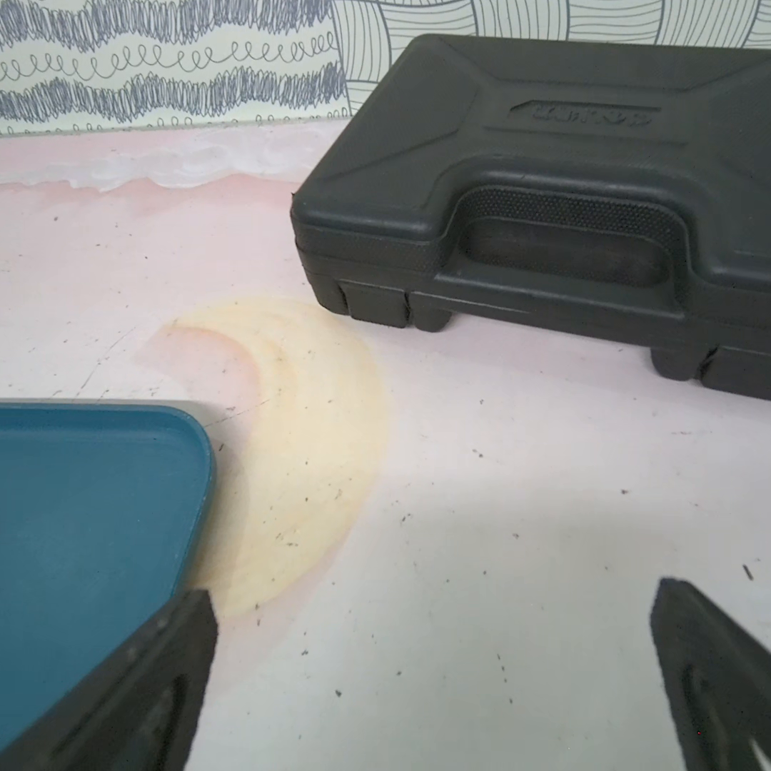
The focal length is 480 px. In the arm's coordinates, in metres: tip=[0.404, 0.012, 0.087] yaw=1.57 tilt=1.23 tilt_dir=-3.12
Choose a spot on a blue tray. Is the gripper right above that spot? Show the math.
Blue tray: pixel (41, 504)
Going straight down, the gripper lands at: (442, 689)
Gap right in the picture ≈ -0.158 m
Gap up in the picture ≈ 0.056 m
Picture right, in the arm's axes = (cos(yaw), sin(yaw)) = (cos(1.57), sin(1.57)) = (0.001, 1.000)
Picture up, in the arm's axes = (-sin(yaw), cos(yaw)) = (-1.000, 0.001)
Move = gap right * picture right + gap up * picture up = -0.158 * (0.001, 1.000) + 0.056 * (-1.000, 0.001) = (-0.056, -0.158) m
Target = tip + move = (0.404, 0.012) + (-0.056, -0.158) = (0.348, -0.146) m
Distance to move = sqrt((-0.056)^2 + (-0.158)^2) = 0.168 m
Lined up (within 0.02 m)? 0.168 >= 0.02, so no
